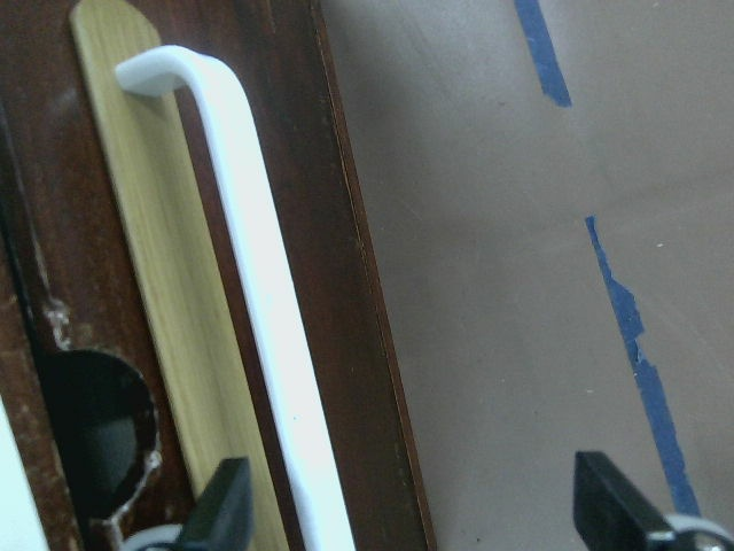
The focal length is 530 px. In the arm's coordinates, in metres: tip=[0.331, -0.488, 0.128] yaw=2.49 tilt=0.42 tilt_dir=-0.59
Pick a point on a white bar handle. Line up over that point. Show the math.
White bar handle: at (162, 69)
Going straight down, the gripper lands at: (494, 358)
Error right in the image ≈ -0.053 m
Error up in the image ≈ 0.114 m
Image right, in the arm's axes = (cos(yaw), sin(yaw)) = (cos(2.49), sin(2.49)) = (-0.795, 0.606)
Image up, in the arm's axes = (-sin(yaw), cos(yaw)) = (-0.606, -0.795)
Move = error right × image right + error up × image up = -0.053 × (-0.795, 0.606) + 0.114 × (-0.606, -0.795) = (-0.027, -0.123) m
New position = tip + move = (0.331, -0.488) + (-0.027, -0.123) = (0.304, -0.611) m
Distance to move = √((-0.027)² + (-0.123)²) = 0.126 m
Lined up already (within 0.02 m)? 0.126 ≥ 0.02, so no
